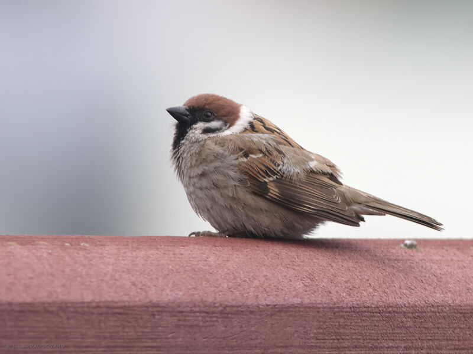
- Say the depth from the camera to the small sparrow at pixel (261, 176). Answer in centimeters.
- I'd say 34.2 cm.
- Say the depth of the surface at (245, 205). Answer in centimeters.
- I'd say 34.3 cm.
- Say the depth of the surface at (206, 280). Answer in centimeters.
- I'd say 24.4 cm.
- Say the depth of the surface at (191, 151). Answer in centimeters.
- I'd say 35.9 cm.
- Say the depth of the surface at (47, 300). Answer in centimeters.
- I'd say 22.2 cm.
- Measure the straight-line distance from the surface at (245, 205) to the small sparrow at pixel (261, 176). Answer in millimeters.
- They're about 14 mm apart.
